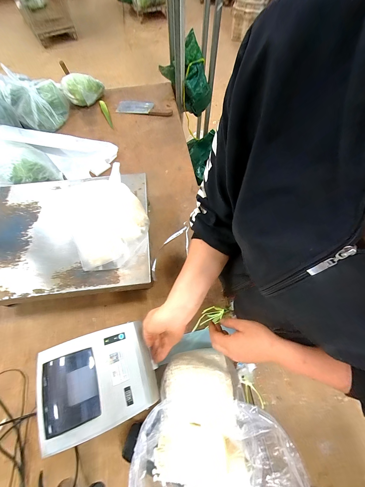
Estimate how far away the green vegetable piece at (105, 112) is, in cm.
101.2
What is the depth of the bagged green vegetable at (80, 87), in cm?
101.2
